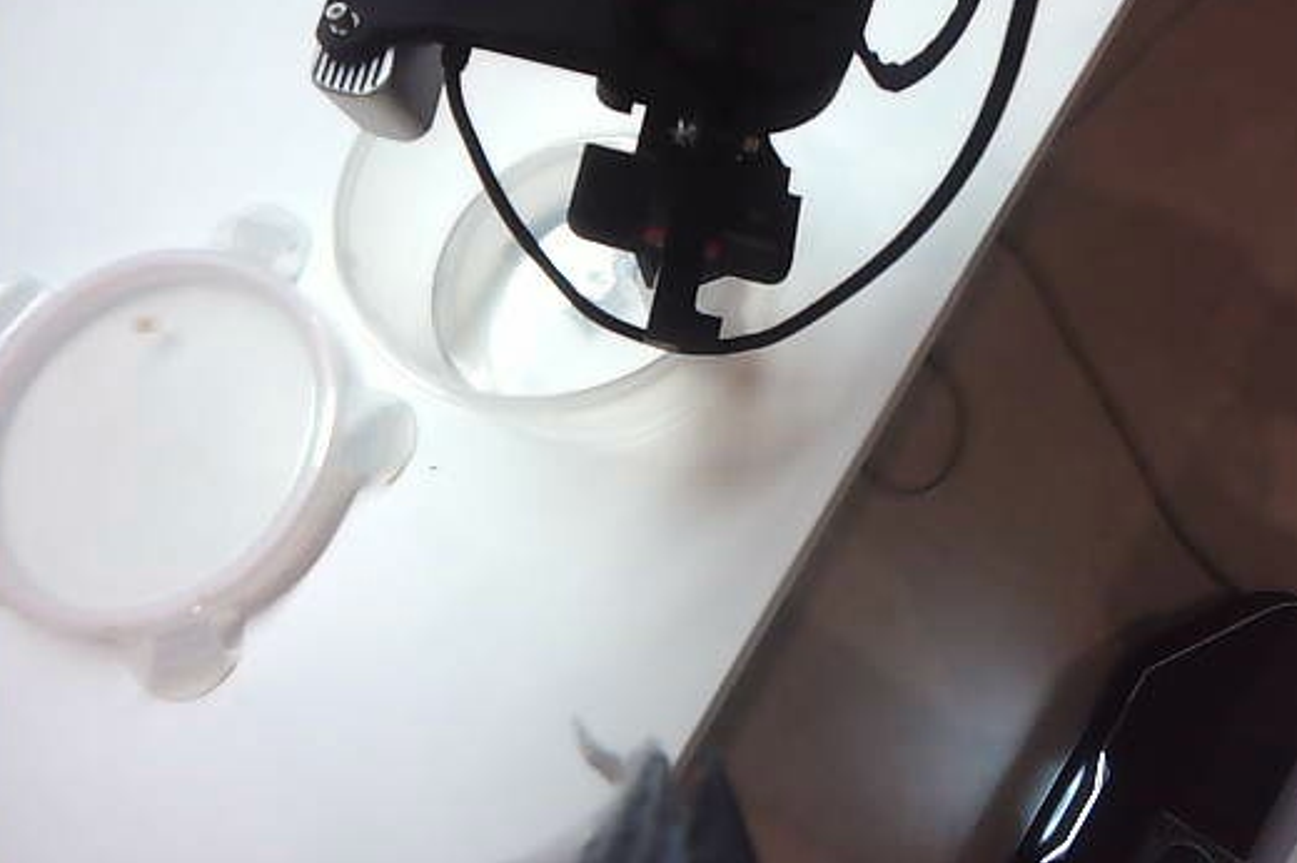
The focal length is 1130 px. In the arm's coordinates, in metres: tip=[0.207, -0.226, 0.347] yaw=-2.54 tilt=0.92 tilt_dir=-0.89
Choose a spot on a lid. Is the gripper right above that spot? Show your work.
Lid: pixel (168, 397)
Where the gripper would land: (894, 841)
Offset right in the image ~ -0.280 m
Offset up in the image ~ 0.159 m
Image right, in the arm's axes = (cos(yaw), sin(yaw)) = (cos(-2.54), sin(-2.54)) = (-0.824, -0.566)
Image up, in the arm's axes = (-sin(yaw), cos(yaw)) = (0.566, -0.824)
Move = offset right * image right + offset up * image up = -0.280 * (-0.824, -0.566) + 0.159 * (0.566, -0.824) = (0.321, 0.027) m
New position = tip + move = (0.207, -0.226) + (0.321, 0.027) = (0.528, -0.199) m
Distance to move = sqrt(0.321**2 + 0.027**2) = 0.322 m
Lined up (within 0.02 m)? 0.322 >= 0.02, so no
